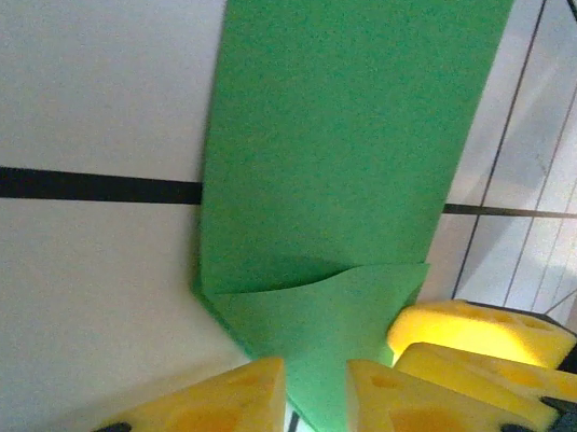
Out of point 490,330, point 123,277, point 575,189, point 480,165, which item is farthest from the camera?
point 575,189

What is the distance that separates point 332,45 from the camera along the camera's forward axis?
0.289ft

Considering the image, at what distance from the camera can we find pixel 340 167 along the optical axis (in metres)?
0.101

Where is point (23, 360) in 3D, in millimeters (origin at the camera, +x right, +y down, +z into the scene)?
(-38, 21, 63)

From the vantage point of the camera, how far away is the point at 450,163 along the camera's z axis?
0.144m

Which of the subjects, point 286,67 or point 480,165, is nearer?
point 286,67

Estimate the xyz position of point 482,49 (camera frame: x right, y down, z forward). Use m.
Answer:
(0.063, -0.054, 0.136)

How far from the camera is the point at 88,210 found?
0.208 ft

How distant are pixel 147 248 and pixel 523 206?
22.4 cm

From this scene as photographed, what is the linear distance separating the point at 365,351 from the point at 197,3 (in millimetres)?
111

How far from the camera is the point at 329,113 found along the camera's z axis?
0.306 feet

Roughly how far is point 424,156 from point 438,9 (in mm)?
41

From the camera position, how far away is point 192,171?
7.4cm

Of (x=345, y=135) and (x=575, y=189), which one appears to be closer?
(x=345, y=135)

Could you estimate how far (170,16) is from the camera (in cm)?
6.3

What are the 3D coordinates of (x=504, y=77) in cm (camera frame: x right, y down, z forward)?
(8.3, -5.3, 15.9)

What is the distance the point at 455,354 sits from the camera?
11.5cm

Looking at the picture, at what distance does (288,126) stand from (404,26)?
4.4 cm

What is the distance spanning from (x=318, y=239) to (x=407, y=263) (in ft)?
0.169

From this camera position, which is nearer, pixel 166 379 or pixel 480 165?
pixel 166 379

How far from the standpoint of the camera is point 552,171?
0.259 m

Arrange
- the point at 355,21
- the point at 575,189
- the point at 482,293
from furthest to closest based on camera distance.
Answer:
the point at 575,189
the point at 482,293
the point at 355,21

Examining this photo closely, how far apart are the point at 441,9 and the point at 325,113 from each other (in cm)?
5.1
